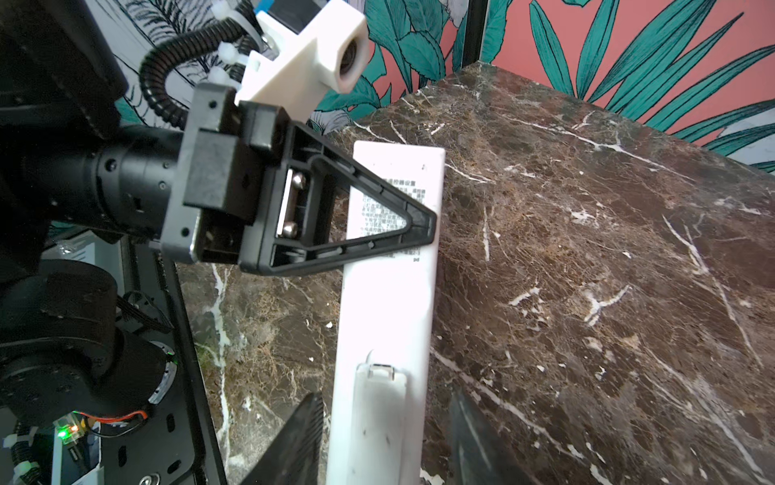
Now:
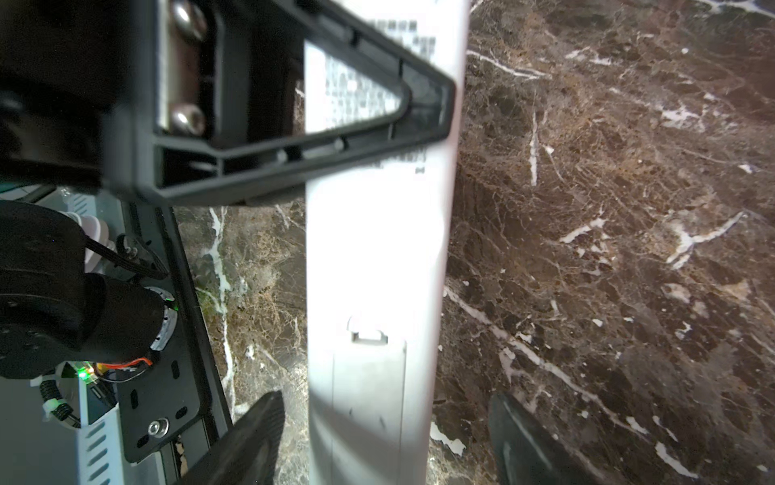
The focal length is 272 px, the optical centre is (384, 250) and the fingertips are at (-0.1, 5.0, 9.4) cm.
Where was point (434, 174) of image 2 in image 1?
[425, 262]
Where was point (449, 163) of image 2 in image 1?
[433, 255]
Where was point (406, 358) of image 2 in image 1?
[407, 390]
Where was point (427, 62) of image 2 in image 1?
[420, 203]
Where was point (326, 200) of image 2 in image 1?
[358, 277]
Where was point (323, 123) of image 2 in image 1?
[360, 231]
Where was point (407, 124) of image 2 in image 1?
[410, 235]
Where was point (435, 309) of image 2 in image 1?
[426, 354]
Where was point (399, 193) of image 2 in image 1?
[402, 273]
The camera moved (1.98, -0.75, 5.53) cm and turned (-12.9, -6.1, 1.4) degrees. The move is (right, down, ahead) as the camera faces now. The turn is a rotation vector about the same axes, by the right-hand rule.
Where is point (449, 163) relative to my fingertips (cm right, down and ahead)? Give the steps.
Same point in image 1: (433, 255)
Lens distortion: small, but non-square pixels can throw off triangulation
Estimated depth: about 8.2 cm
Right of the camera = (x - centre x) * depth / focal length = (449 - 384) * 8.2 / 272 = 2.0 cm
Down from the camera = (y - centre y) * depth / focal length = (163 - 250) * 8.2 / 272 = -2.6 cm
From the fingertips = (right, down, depth) - fingertips = (2.0, -2.6, 8.2) - (-0.1, 5.0, 9.4) = (2.1, -7.6, -1.2) cm
Is that point where the fingertips would close? no
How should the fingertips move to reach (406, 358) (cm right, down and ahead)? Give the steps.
Same point in image 1: (407, 390)
Lens distortion: small, but non-square pixels can throw off triangulation
Estimated depth: about 8.9 cm
Right of the camera: about 0.7 cm
Down from the camera: about 3.3 cm
From the fingertips = (right, down, depth) - fingertips = (0.7, 3.3, 8.9) - (-0.1, 5.0, 9.4) = (0.8, -1.7, -0.5) cm
Is that point where the fingertips would close? maybe
